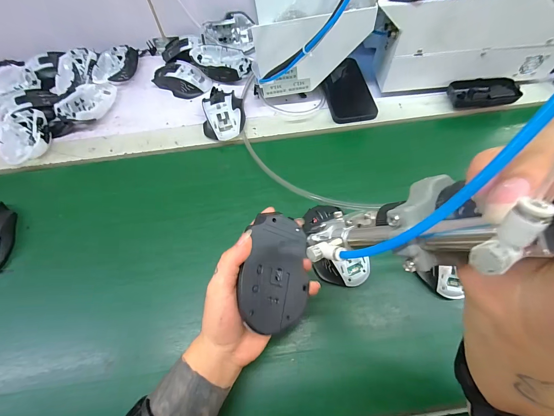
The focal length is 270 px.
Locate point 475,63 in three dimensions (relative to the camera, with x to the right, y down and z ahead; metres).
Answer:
(0.330, -0.240, 0.456)

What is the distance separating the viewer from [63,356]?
339mm

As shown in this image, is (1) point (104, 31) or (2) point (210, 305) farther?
(1) point (104, 31)

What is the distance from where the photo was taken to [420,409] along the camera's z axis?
0.29m

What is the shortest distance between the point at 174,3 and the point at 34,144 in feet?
1.15

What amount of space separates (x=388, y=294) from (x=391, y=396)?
0.357ft

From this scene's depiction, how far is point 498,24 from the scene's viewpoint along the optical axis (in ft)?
1.36

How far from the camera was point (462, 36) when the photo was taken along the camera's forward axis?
406 millimetres

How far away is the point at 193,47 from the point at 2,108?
0.36 meters

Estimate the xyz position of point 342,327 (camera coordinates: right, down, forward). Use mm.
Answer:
(82, 150, 344)

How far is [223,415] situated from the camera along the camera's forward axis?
0.991ft

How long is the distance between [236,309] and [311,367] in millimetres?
146

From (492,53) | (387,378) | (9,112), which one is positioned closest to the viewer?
(387,378)

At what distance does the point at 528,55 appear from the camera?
455 millimetres

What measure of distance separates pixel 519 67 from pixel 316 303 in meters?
0.53

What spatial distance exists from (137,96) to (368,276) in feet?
1.75

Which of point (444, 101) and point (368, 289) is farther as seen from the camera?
point (444, 101)

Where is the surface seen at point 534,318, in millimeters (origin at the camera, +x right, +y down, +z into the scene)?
(100, 43, 106)

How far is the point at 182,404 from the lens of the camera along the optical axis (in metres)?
0.24

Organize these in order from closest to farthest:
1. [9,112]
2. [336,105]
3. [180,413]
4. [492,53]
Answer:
[180,413] → [492,53] → [9,112] → [336,105]

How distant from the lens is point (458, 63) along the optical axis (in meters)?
0.45

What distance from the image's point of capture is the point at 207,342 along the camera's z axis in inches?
9.88
